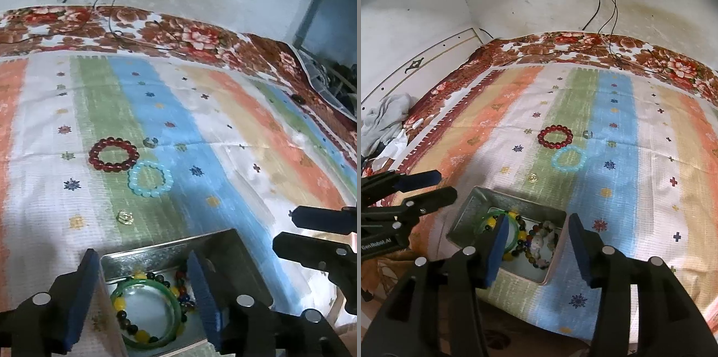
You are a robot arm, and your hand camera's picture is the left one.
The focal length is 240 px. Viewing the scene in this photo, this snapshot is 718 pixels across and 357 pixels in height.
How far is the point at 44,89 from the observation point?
0.417 m

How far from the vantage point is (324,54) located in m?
1.322

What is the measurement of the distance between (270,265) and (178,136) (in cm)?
26.6

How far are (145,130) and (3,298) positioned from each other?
34.0 centimetres

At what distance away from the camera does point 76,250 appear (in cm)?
23.1

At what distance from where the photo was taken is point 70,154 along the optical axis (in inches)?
12.67

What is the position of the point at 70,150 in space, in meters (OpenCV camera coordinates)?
(-0.159, -0.044, 0.327)

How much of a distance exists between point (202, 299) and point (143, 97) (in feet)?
1.549

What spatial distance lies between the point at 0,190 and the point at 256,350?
0.315 m

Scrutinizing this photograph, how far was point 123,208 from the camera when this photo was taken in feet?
0.957

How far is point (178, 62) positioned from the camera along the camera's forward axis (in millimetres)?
718

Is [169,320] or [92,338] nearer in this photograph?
[92,338]

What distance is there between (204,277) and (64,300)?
2.12 inches

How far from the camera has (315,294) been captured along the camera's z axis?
0.287 metres

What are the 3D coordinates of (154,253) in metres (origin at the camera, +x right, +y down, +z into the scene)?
(-0.021, 0.070, 0.211)

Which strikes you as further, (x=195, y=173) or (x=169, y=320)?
(x=195, y=173)

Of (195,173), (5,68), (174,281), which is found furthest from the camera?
(5,68)

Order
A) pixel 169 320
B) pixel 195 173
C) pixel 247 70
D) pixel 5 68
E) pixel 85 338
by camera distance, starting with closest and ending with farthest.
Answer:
pixel 85 338
pixel 169 320
pixel 195 173
pixel 5 68
pixel 247 70

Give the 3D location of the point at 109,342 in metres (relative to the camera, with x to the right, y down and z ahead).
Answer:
(-0.060, 0.153, 0.177)

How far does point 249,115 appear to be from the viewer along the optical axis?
0.593 metres

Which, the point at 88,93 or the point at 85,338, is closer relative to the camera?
the point at 85,338

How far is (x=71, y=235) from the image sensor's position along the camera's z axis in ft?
0.789

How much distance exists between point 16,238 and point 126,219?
0.442 feet
